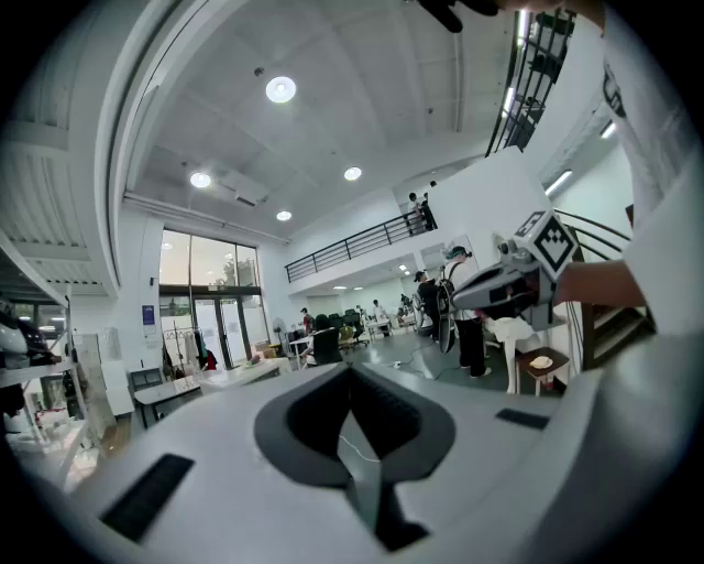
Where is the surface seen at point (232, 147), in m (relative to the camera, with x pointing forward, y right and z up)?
(3.122, -3.101, 3.573)

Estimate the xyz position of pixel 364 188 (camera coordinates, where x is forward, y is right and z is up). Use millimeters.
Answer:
(5800, 575, 3514)

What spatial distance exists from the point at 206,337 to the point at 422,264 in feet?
21.433

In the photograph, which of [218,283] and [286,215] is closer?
[218,283]

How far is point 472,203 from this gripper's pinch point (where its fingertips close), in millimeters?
2933

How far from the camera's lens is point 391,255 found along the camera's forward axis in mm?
5082

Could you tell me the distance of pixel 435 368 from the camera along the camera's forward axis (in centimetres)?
206.5

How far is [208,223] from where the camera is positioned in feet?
13.330

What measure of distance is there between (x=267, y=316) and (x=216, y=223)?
3.633m

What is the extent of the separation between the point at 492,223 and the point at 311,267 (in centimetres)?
568.1

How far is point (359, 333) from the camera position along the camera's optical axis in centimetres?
438.0

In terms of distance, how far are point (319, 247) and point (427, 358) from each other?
5188 mm

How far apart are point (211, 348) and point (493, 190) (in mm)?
6645

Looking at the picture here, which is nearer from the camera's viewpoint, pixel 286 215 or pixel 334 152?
pixel 334 152

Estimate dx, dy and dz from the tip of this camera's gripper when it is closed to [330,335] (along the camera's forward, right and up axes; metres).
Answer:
(2.286, -0.291, -0.754)

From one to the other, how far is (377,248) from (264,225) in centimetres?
447.8

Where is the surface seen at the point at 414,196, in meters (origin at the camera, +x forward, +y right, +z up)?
(5.167, 2.239, 2.942)

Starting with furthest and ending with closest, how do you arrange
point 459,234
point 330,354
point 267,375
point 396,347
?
point 396,347 → point 459,234 → point 330,354 → point 267,375

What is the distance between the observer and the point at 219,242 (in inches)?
185.96

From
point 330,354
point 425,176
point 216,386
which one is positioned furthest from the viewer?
point 425,176

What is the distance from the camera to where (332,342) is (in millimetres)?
2429

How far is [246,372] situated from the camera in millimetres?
638

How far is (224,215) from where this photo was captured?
440.3 cm

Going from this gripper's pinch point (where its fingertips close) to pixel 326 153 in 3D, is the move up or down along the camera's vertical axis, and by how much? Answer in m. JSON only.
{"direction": "up", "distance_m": 3.934}

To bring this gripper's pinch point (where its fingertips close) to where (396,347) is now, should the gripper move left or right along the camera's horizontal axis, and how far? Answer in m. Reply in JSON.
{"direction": "right", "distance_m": 1.090}

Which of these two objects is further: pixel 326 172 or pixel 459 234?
pixel 326 172

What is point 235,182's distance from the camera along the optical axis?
11.853ft
